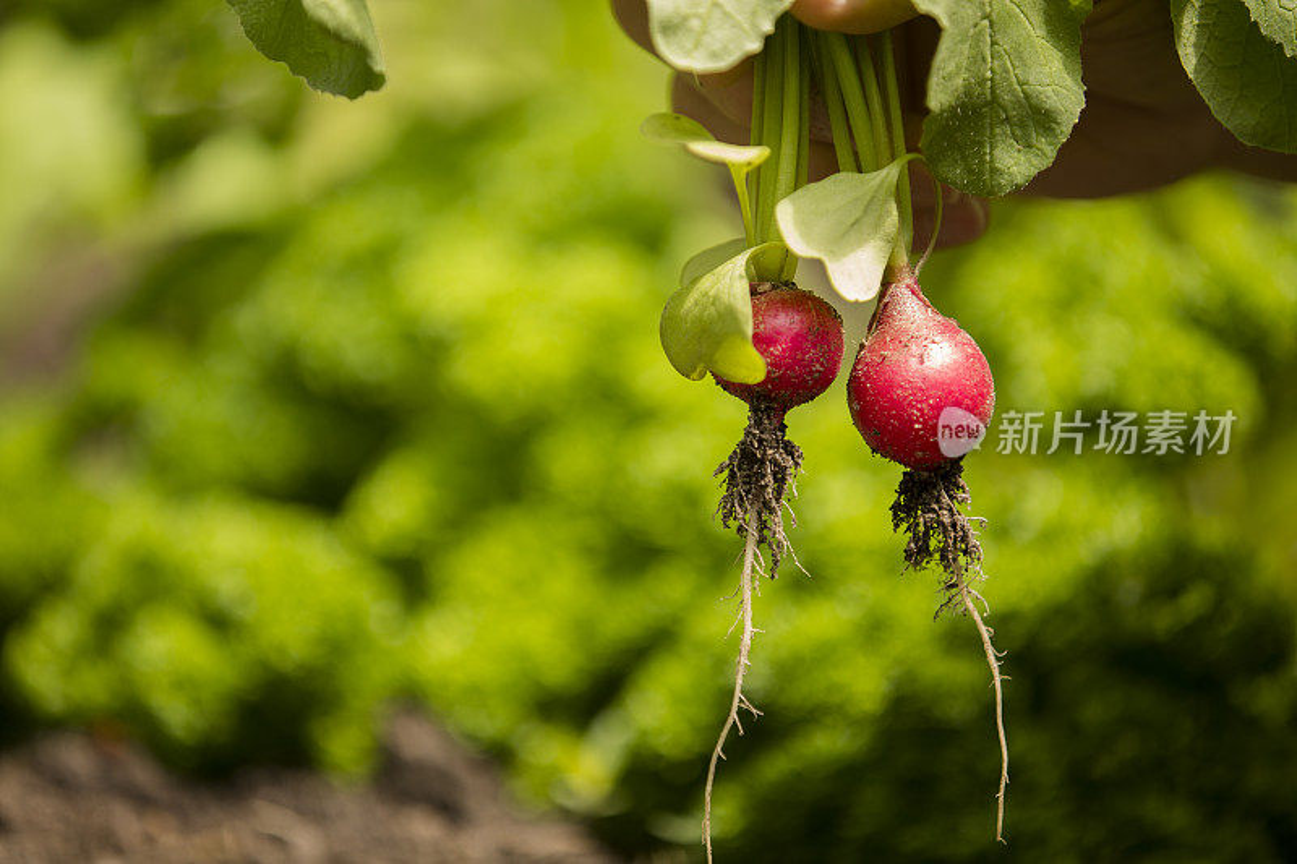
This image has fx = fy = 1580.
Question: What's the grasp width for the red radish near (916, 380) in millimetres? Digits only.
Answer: 24

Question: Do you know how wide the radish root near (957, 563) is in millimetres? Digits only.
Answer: 13

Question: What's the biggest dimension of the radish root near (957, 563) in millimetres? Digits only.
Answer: 67

